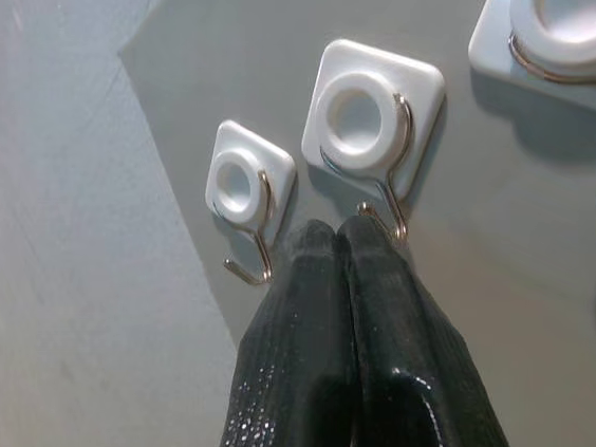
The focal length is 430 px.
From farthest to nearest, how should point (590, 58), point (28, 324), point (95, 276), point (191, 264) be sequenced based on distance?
point (28, 324), point (95, 276), point (191, 264), point (590, 58)

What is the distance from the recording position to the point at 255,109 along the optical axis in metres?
0.159

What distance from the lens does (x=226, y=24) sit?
16.1cm

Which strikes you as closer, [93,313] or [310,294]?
[310,294]

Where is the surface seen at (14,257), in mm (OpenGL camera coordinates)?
(-263, -31, -403)

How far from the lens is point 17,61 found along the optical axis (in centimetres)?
29.8

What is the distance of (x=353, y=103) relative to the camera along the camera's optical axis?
12.1cm

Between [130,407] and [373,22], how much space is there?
0.292 metres

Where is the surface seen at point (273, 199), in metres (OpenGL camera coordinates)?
(-0.009, 0.009, -0.153)

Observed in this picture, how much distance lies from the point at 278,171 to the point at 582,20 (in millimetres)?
94

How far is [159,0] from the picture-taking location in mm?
186

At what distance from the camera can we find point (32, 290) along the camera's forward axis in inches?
15.27

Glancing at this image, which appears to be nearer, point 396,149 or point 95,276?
point 396,149

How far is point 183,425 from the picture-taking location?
258 mm

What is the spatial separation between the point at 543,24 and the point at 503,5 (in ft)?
0.034

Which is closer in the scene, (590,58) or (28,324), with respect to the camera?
(590,58)

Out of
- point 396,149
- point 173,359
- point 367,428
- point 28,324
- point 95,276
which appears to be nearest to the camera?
point 367,428

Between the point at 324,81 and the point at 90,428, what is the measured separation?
1.184 feet

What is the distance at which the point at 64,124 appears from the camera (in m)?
0.275

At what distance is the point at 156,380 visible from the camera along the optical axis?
0.267 meters

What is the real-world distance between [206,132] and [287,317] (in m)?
0.135

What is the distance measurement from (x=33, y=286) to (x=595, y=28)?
43.0 centimetres

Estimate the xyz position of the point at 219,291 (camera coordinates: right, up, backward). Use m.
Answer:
(-0.037, -0.032, -0.205)
